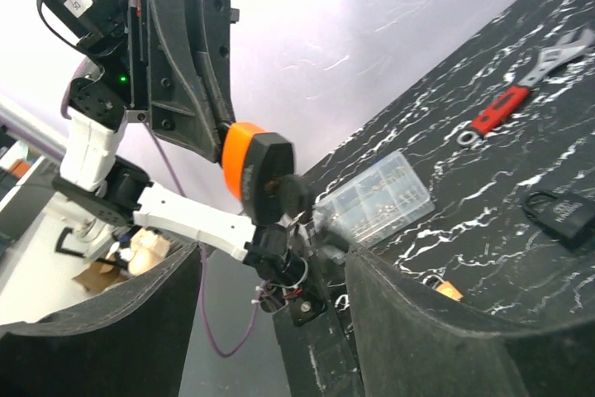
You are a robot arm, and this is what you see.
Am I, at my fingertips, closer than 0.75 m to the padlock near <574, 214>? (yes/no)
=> yes
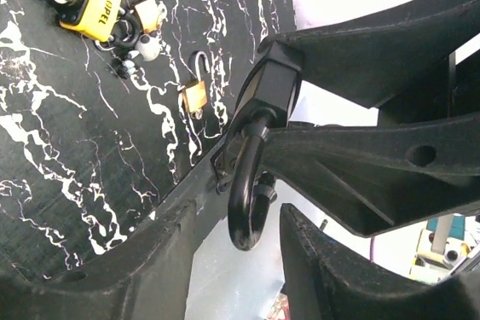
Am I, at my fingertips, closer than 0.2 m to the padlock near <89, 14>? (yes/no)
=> no
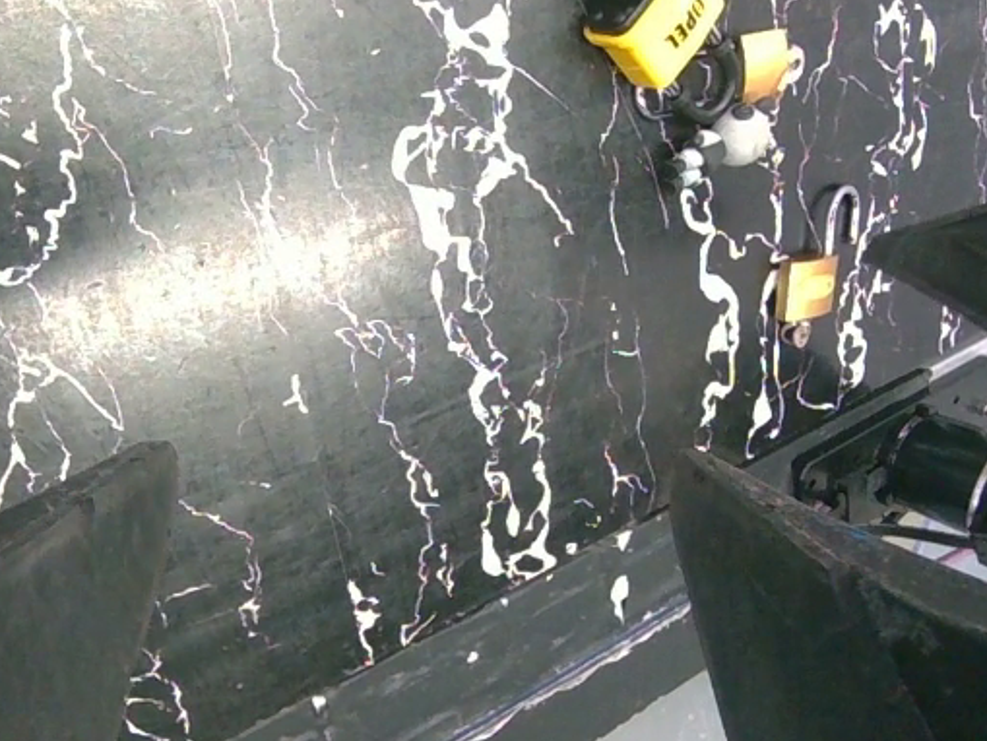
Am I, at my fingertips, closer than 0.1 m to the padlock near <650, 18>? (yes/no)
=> no
